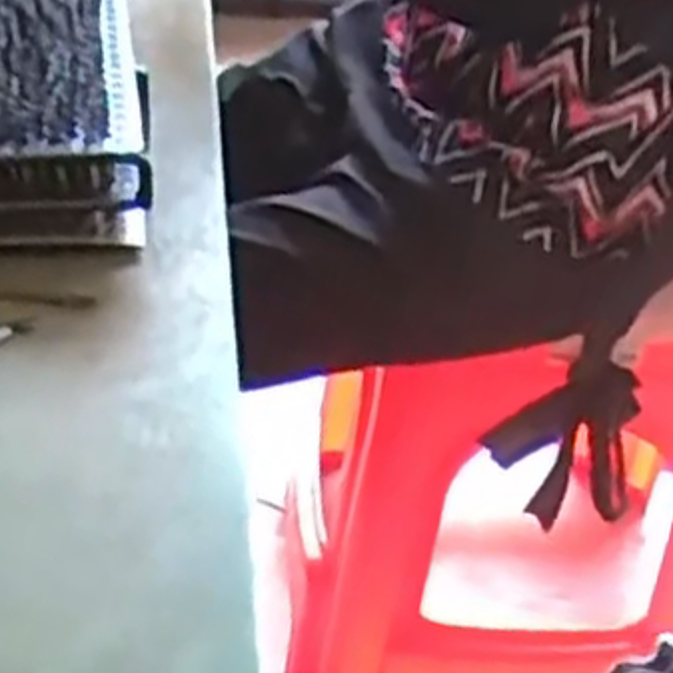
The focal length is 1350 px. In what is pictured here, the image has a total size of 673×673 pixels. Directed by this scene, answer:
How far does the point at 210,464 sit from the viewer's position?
661 mm

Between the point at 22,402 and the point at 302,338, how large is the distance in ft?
1.035

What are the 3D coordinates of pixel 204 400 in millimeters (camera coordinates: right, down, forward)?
(-68, 33, 693)

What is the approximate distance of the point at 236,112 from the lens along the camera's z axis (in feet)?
3.565

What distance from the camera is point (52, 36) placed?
0.811m

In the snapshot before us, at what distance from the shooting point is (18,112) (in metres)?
0.754

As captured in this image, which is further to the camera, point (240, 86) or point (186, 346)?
point (240, 86)

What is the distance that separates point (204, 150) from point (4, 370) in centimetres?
23.5

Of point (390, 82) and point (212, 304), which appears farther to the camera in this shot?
point (390, 82)

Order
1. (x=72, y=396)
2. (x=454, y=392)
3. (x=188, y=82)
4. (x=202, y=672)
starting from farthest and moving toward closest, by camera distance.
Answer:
1. (x=454, y=392)
2. (x=188, y=82)
3. (x=72, y=396)
4. (x=202, y=672)

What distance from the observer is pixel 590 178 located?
2.799ft

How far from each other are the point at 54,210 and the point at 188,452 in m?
0.184

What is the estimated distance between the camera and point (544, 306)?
0.942 m

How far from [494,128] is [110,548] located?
0.431 meters

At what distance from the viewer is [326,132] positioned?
1.040 m

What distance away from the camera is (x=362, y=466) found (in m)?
1.053

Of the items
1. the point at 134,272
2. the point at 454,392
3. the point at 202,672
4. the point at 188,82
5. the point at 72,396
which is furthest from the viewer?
the point at 454,392

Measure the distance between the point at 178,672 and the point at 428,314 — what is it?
1.440 feet

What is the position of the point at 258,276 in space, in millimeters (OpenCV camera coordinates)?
(-54, -42, 942)

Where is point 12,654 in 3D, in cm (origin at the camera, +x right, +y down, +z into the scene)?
(-13.5, 13.2, 55.7)

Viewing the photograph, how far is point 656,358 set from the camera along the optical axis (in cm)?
100.5

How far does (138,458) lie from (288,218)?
1.086ft

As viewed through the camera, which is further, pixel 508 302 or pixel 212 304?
pixel 508 302
